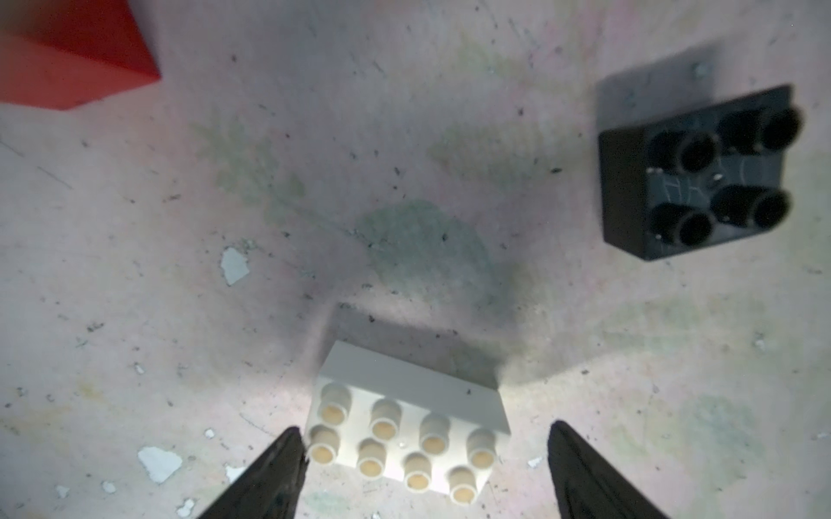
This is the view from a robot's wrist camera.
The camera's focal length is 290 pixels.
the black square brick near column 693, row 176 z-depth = 0.068 m
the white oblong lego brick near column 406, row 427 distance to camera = 0.091 m
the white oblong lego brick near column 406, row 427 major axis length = 0.059 m
